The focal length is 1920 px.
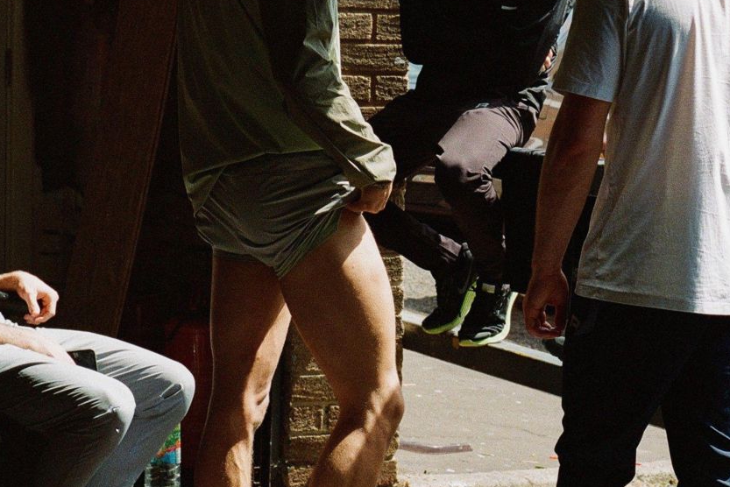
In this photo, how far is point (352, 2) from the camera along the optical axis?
6.96 m

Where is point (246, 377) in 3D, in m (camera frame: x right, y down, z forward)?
(-0.31, 0.35, 5.07)

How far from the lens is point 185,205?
7.17m

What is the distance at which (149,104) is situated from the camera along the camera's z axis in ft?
22.9

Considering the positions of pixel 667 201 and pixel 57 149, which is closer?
pixel 667 201

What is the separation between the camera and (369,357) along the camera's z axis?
489 cm

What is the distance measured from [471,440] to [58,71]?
2.37m

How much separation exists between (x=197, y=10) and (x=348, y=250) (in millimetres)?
711

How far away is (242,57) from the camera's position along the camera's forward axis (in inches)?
189

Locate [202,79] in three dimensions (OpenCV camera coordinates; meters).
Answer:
(-0.41, -0.42, 4.90)

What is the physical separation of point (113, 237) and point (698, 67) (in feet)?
10.6

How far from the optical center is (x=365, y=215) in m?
5.53

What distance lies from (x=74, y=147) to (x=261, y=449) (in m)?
1.80

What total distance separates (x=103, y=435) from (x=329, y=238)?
1.11m

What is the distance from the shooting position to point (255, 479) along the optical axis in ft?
23.0

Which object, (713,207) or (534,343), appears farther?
(534,343)

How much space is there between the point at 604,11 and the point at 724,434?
105 centimetres

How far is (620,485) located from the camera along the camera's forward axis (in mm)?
4673

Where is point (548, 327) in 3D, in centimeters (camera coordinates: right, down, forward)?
(45, 21, 473)

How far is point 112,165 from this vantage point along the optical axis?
23.5 feet

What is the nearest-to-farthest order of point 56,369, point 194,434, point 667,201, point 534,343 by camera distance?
point 667,201
point 56,369
point 194,434
point 534,343

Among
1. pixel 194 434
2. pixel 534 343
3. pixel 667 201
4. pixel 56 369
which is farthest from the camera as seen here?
pixel 534 343

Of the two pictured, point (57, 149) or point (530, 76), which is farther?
point (57, 149)
